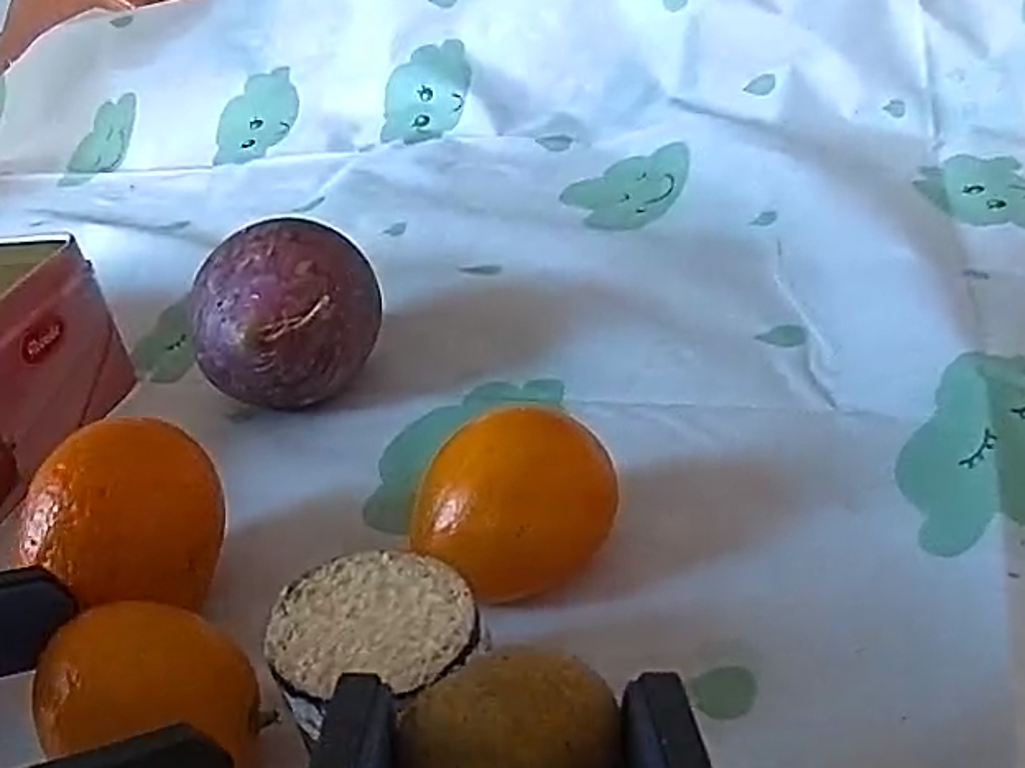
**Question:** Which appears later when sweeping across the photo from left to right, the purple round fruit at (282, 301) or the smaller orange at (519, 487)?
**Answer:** The smaller orange.

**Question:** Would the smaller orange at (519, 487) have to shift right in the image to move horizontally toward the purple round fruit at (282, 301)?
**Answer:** No.

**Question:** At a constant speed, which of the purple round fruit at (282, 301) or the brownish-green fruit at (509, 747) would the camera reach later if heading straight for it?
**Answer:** The purple round fruit.

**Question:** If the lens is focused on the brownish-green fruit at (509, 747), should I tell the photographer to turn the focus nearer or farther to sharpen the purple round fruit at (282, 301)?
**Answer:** Farther.

